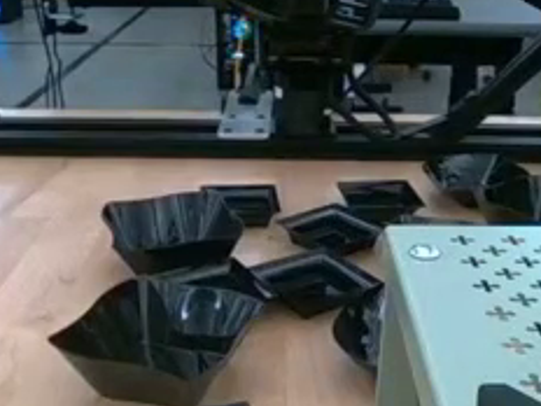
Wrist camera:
What's the distance from my viewpoint to the spot at (483, 241)? In cm, please.
=> 23.8 cm
Note to self: check how much farther the spot at (157, 243) is from the camera than the spot at (183, 376). In cm, please.
=> 15.3 cm
Identify the one closer to the camera: the spot at (439, 218) or the spot at (413, 127).
=> The spot at (439, 218)
Seen from the camera, which is farther off, the spot at (481, 99) or the spot at (406, 59)?
=> The spot at (406, 59)
I'm wondering how far the spot at (183, 376) is from the spot at (413, 127). In cm, please.
=> 48.9 cm
Tell me the distance between the spot at (481, 99) and the spot at (483, 241). In cm, please.
=> 54.5 cm
